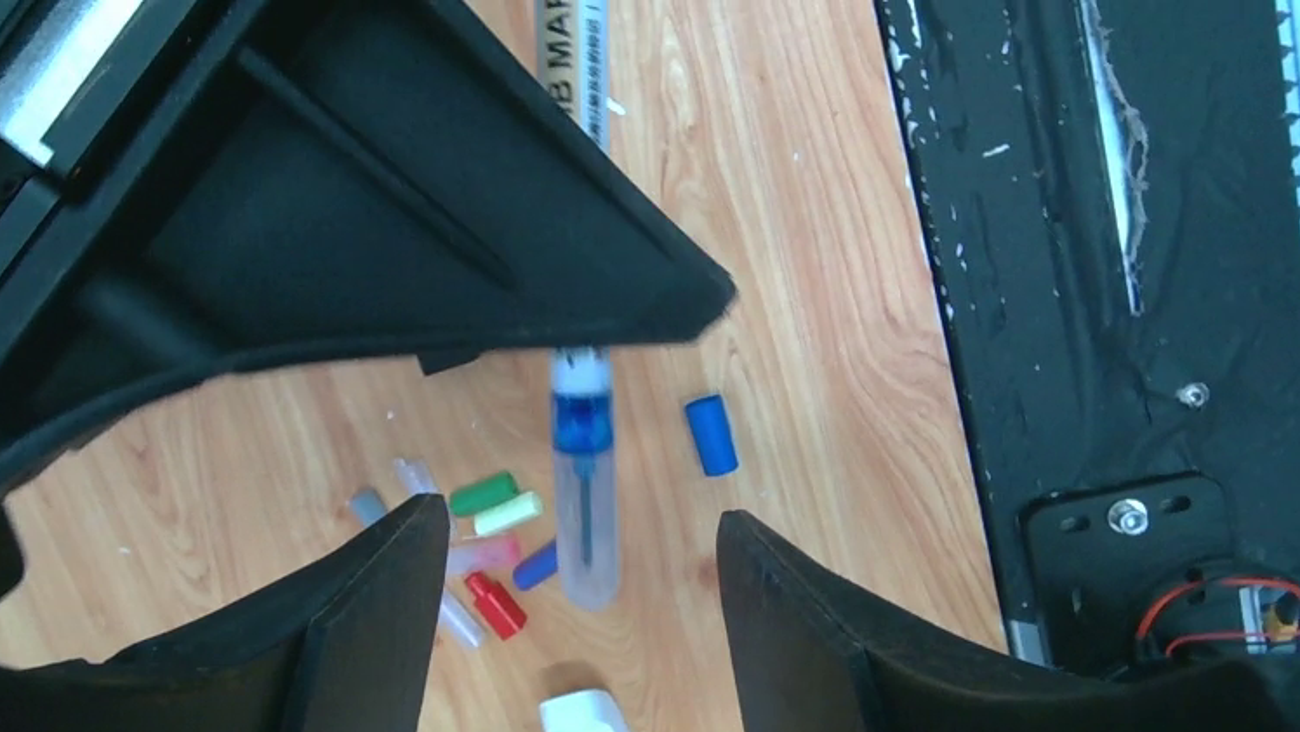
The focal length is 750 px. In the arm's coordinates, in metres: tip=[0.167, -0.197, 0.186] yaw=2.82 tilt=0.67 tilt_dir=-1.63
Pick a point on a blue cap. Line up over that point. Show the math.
Blue cap: pixel (708, 425)
Where the gripper would land: (669, 376)
Error right in the picture: about 0.018 m
Error up in the picture: about -0.017 m
Picture right, in the arm's axes = (cos(yaw), sin(yaw)) = (cos(2.82), sin(2.82)) = (-0.949, 0.316)
Picture up, in the arm's axes = (-sin(yaw), cos(yaw)) = (-0.316, -0.949)
Move = error right * picture right + error up * picture up = 0.018 * (-0.949, 0.316) + (-0.017) * (-0.316, -0.949) = (-0.012, 0.022) m
Target = tip + move = (0.167, -0.197) + (-0.012, 0.022) = (0.155, -0.175) m
Distance to move = sqrt((-0.012)^2 + 0.022^2) = 0.025 m
Already lined up (within 0.02 m)? 0.025 >= 0.02, so no
